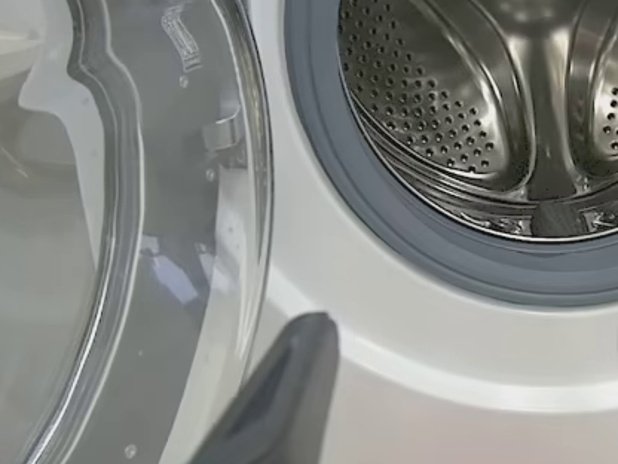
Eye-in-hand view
Q1. Would you say point (437,356) lies more than 0.97 m from where the camera is?
A1. Nope

Q2. Report the depth value at point (438,417). No need to be exact.
A2. 0.51 m

Q3. the depth at point (315,253)? No need to be exact.
A3. 0.47 m

Q4. What's the camera depth reading for point (372,443)? No need to be exact.
A4. 0.53 m

Q5. Work out how far point (557,255) is from the camera's viewpoint. No need to be exact.
A5. 0.46 m

Q6. Length of the straight line joining point (288,238) and point (557,255)? No need to be exact.
A6. 0.17 m

Q7. Give me the depth of point (464,400). No need to be exact.
A7. 0.50 m

